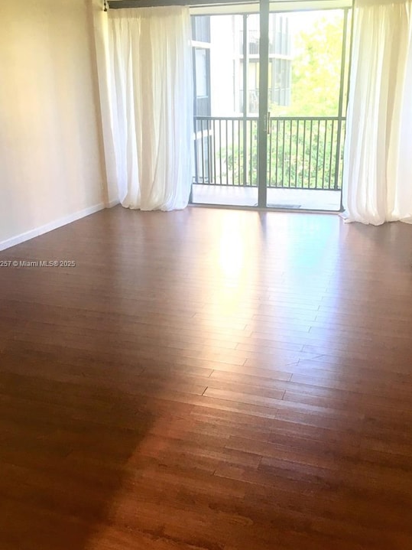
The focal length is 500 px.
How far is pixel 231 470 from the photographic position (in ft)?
6.39

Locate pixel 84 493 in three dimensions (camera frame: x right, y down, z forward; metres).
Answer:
(-0.45, 0.81, 1.87)

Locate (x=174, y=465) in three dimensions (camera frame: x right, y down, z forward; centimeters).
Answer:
(-12, 75, 198)

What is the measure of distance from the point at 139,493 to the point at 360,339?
1.60 m

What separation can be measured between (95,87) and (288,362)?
426 cm

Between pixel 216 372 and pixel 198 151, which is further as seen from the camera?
pixel 198 151

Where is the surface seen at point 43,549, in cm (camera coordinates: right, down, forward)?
(-53, 89, 166)

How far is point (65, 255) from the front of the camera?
4453 millimetres

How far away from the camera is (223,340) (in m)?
2.93

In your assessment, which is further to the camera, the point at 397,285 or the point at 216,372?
the point at 397,285

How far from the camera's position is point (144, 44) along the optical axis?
540 cm

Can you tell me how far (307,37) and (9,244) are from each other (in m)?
4.23

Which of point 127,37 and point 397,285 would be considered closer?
point 397,285

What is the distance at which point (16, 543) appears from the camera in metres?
1.69

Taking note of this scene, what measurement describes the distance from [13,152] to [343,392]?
12.0 feet

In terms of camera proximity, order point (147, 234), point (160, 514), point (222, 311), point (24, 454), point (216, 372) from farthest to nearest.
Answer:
point (147, 234), point (222, 311), point (216, 372), point (24, 454), point (160, 514)

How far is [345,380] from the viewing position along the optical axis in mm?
2489

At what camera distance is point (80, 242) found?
4777 millimetres

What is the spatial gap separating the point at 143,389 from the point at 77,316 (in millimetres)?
1018

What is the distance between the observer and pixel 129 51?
5.50 metres

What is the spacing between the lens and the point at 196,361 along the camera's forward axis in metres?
2.71

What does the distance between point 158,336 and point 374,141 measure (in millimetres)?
3245

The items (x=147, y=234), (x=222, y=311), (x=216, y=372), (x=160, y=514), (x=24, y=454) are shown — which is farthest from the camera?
(x=147, y=234)
